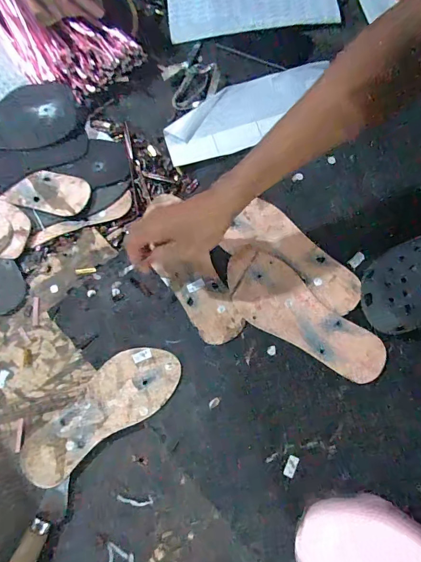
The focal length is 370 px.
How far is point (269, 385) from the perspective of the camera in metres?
0.47

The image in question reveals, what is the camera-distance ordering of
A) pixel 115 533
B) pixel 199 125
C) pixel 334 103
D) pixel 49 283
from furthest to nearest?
pixel 199 125, pixel 49 283, pixel 115 533, pixel 334 103

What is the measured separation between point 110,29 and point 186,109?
6.82 inches

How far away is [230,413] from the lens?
1.536 feet

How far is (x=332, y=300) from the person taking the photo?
493mm

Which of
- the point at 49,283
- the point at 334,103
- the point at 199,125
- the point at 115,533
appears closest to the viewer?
the point at 334,103

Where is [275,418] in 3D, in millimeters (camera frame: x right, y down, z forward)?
(85, 180, 464)

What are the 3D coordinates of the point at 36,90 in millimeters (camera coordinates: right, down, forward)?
(-268, -292, 593)

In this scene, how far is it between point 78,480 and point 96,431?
6.2cm

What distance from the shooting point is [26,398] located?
49.6cm

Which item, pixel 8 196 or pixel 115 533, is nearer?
pixel 115 533

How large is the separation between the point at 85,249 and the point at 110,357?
164 mm

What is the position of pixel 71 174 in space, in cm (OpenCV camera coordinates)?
(-21.4, -16.2, 58.6)

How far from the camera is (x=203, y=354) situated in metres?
0.48

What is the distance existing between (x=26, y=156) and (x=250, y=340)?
0.46m

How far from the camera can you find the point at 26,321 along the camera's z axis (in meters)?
0.53

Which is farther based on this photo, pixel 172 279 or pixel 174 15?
pixel 174 15

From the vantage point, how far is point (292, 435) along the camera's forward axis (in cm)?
45.5

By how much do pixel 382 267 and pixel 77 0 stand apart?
0.61m

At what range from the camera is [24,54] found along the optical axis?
640mm

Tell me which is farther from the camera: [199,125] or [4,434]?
[199,125]

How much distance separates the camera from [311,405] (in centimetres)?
46.5

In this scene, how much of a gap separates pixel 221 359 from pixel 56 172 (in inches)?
15.38
